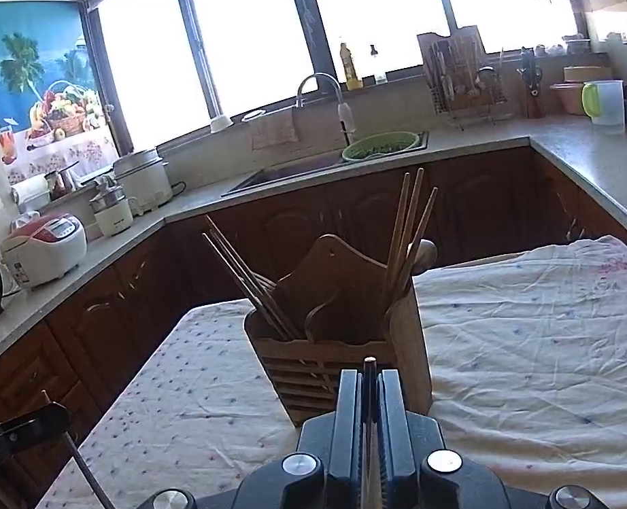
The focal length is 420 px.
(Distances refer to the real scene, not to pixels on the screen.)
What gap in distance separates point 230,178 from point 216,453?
1831 mm

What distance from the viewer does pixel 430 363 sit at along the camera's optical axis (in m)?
0.449

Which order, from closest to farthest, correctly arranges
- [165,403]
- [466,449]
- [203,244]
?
[466,449] < [165,403] < [203,244]

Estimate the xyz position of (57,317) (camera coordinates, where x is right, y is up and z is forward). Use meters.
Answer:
(-0.799, -0.180, 1.112)

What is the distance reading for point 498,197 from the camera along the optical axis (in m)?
1.284

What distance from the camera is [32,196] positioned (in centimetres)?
160.2

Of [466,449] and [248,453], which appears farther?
[248,453]

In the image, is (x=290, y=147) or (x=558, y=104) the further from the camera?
(x=290, y=147)

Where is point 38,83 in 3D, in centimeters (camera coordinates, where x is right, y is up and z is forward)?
(-150.7, 92.2, 176.1)

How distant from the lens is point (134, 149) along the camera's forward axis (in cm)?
241.9

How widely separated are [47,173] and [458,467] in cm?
217.8

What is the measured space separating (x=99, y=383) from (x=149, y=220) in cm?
74.9

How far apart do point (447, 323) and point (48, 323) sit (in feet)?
3.729

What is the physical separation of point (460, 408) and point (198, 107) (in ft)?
7.380

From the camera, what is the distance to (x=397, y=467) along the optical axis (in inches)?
2.99

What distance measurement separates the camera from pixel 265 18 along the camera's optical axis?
1946 millimetres

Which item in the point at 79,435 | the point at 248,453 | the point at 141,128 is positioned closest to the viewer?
the point at 248,453

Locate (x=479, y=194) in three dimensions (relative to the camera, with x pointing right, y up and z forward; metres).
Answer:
(0.545, 0.203, 1.301)

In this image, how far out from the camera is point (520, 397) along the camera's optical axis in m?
0.352

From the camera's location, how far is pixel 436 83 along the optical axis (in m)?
1.510

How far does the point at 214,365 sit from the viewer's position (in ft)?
1.943

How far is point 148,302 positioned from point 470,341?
1.341 metres
